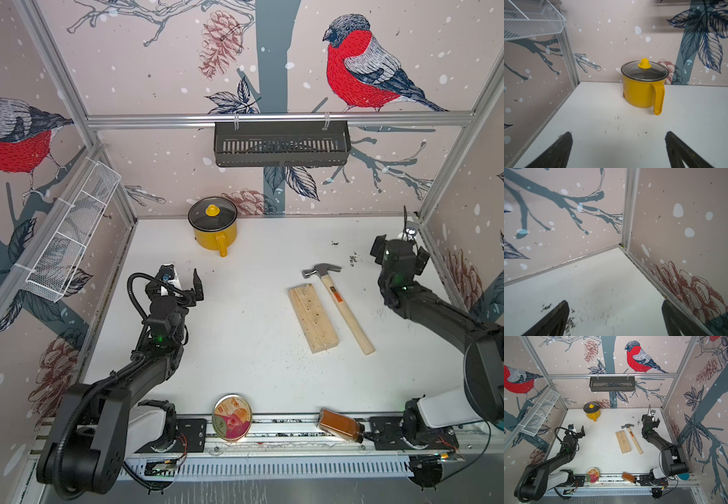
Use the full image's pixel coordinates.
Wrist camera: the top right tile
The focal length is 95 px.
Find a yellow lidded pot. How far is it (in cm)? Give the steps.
Location: (641, 90)
Edges: (622, 81), (665, 89)
Apparent size = sqrt((665 - 622)**2 + (89 - 81)**2) = 44 px
Physical size ~ 14.1 cm
Depth = focal length * physical size / apparent size = 95 * 14.1 / 44 = 30.4 cm
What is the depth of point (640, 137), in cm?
27.3
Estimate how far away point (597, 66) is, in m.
0.527
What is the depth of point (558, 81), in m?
0.453
